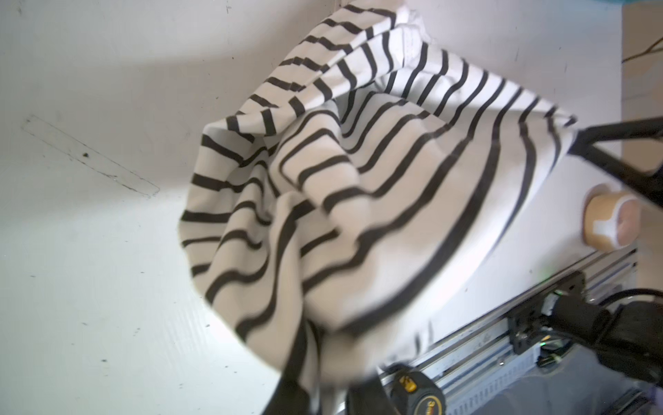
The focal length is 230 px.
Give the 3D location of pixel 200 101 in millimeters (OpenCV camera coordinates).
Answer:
(-113, -86, 200)

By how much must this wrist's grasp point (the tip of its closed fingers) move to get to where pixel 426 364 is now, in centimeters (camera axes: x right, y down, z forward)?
(13.2, 14.8, 22.1)

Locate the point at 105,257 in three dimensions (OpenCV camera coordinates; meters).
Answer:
(-0.183, 0.038, 0.188)

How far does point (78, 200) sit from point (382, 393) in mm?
245

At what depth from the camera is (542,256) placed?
1.260 feet

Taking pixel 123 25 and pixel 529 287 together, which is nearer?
pixel 123 25

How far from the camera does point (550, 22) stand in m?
0.34

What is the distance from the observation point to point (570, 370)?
1.431 ft

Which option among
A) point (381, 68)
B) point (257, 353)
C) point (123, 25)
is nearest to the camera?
point (257, 353)

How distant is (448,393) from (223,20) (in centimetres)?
49.2

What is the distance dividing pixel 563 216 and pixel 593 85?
215 millimetres

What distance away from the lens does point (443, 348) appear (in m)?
0.32

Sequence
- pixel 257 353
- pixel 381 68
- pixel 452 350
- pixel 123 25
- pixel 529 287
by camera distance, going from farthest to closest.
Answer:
pixel 529 287
pixel 452 350
pixel 123 25
pixel 381 68
pixel 257 353

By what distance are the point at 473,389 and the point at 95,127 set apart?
1.745 ft

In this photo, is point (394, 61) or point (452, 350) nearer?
point (394, 61)

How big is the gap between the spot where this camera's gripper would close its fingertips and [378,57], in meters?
0.14

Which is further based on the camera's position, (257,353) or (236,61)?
(236,61)

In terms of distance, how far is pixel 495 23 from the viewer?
30.8 centimetres

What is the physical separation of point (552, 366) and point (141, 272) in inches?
25.11

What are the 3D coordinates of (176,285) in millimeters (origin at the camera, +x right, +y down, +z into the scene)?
(-138, 65, 207)

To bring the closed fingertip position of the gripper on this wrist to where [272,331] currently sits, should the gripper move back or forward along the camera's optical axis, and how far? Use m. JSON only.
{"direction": "back", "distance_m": 0.018}

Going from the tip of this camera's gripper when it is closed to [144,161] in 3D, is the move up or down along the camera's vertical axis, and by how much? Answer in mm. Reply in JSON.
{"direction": "up", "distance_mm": 86}

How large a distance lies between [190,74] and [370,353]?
233mm

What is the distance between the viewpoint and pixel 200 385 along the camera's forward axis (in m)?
0.22

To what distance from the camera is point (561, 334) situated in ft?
1.17

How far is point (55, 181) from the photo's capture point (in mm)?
173

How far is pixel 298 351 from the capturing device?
2.80 inches
